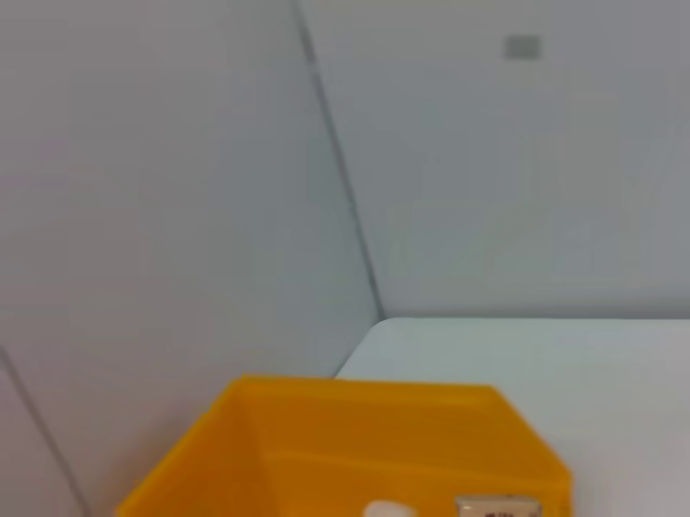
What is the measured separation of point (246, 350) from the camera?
20.79 inches

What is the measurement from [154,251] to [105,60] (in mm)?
126

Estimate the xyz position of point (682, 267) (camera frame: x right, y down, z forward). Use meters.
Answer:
(0.304, 0.005, 0.583)

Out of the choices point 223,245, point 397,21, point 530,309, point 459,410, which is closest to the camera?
point 459,410

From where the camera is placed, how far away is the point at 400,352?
25.55 inches

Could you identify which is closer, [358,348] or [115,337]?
[115,337]

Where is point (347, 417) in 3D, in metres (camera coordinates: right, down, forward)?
(0.006, 0.098, 0.414)

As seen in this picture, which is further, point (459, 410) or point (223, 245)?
point (223, 245)

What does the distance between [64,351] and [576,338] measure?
430mm

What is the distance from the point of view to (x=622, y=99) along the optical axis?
53.9 centimetres

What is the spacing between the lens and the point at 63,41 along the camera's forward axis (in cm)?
39.3

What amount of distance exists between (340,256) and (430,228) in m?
0.096

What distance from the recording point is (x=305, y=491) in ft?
1.486

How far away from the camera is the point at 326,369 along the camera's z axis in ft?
2.060

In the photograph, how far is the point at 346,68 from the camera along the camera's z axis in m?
0.617

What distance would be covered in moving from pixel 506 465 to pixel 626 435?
14.3 cm

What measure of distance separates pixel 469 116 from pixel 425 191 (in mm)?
86

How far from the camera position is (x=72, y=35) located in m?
0.399

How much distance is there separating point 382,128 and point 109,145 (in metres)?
0.288

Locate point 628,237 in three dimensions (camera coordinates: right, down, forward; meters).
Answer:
(0.258, -0.021, 0.589)

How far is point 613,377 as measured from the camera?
0.536 meters

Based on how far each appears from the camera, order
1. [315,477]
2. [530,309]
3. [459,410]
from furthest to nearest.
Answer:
[530,309] > [315,477] > [459,410]

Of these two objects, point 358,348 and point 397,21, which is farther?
point 358,348
